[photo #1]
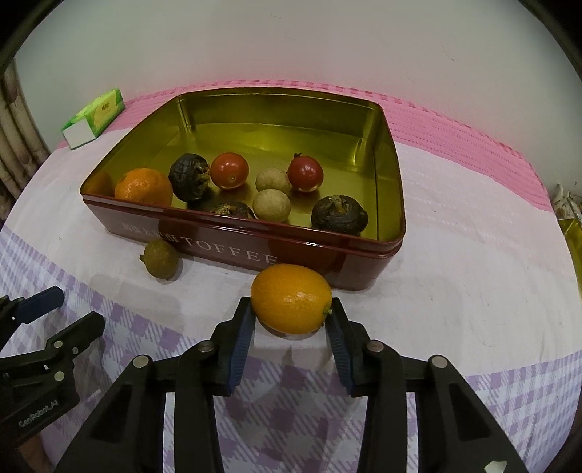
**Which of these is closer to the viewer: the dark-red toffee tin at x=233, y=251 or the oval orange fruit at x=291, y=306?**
the oval orange fruit

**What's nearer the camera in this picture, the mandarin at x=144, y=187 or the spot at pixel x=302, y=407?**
the spot at pixel x=302, y=407

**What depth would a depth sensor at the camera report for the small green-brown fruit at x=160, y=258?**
12.2 cm

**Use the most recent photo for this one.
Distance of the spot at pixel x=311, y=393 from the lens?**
10.1 cm

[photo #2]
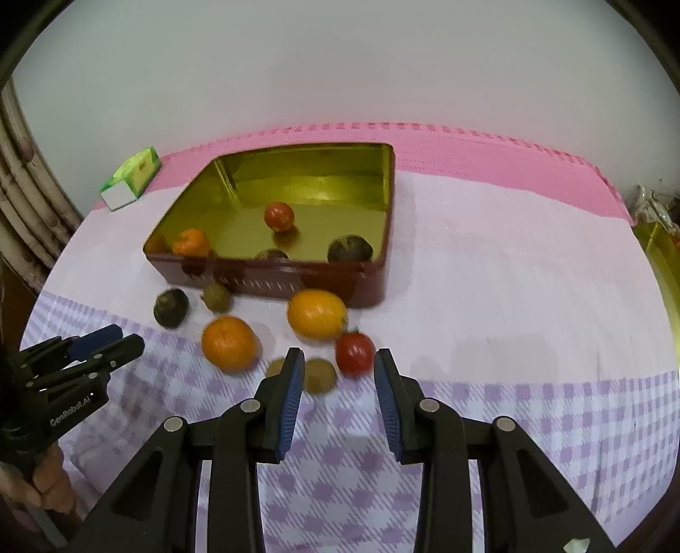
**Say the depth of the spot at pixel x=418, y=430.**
7.0 cm

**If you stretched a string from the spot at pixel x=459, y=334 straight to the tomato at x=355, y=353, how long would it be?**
8.1 cm

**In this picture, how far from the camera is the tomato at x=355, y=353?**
15.9 cm

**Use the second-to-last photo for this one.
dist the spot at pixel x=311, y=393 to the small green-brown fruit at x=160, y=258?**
11.7 cm

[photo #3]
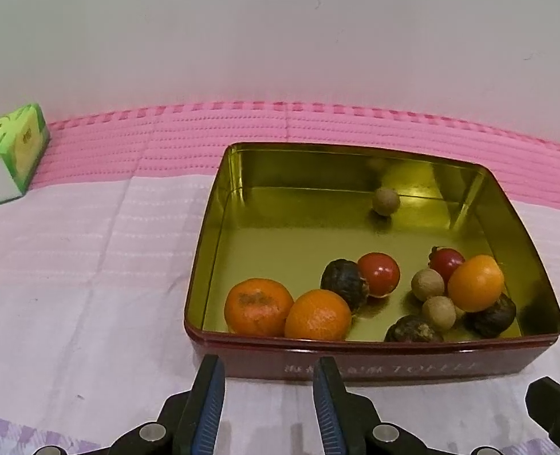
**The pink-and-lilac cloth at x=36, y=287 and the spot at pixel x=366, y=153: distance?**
29.6 cm

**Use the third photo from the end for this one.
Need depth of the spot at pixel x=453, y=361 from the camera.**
10.3 cm

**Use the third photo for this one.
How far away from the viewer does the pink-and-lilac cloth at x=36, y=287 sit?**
23.5 cm

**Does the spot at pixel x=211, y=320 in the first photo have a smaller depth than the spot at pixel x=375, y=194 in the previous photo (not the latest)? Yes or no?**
yes

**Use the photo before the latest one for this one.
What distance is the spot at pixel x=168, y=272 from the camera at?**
22.1 cm

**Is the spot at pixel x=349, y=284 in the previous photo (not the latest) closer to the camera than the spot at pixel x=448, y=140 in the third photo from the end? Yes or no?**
yes

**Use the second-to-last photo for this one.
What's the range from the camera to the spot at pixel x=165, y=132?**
43.2 cm

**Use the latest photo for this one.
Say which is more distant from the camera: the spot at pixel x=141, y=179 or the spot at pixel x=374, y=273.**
the spot at pixel x=141, y=179

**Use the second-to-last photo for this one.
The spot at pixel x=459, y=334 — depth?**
17.7 cm

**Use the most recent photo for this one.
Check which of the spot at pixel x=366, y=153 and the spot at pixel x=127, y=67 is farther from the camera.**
the spot at pixel x=127, y=67

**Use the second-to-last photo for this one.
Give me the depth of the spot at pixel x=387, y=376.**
9.4 cm

